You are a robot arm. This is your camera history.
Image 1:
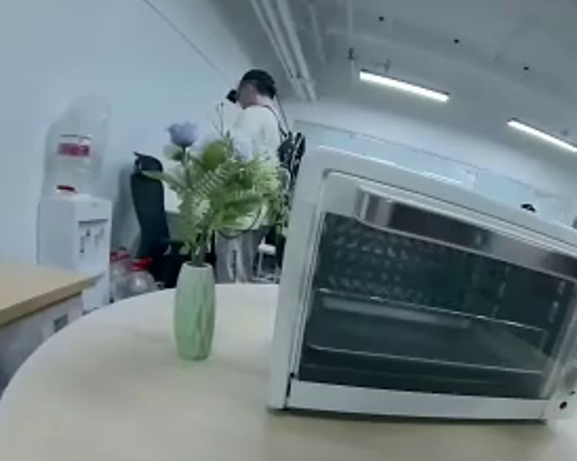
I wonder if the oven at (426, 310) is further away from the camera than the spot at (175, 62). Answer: no
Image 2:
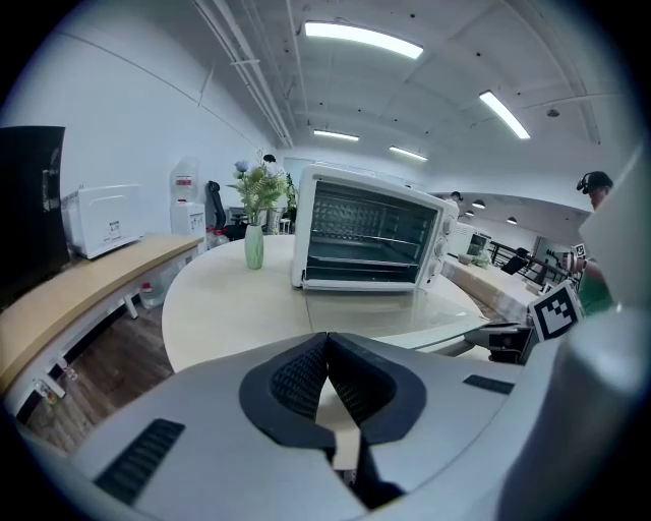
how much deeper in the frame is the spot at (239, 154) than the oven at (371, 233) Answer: 6.3 ft farther.
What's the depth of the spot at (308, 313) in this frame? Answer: 1.0 ft.
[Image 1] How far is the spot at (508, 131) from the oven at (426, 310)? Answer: About 20.9 ft.
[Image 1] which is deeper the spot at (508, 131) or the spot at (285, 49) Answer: My answer is the spot at (508, 131).
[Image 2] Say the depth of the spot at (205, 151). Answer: Roughly 5.3 ft.
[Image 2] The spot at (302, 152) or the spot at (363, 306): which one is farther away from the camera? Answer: The spot at (302, 152), by depth.
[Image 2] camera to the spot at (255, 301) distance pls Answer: Around 1.1 ft.
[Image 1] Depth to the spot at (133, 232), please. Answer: Close to 9.1 ft.
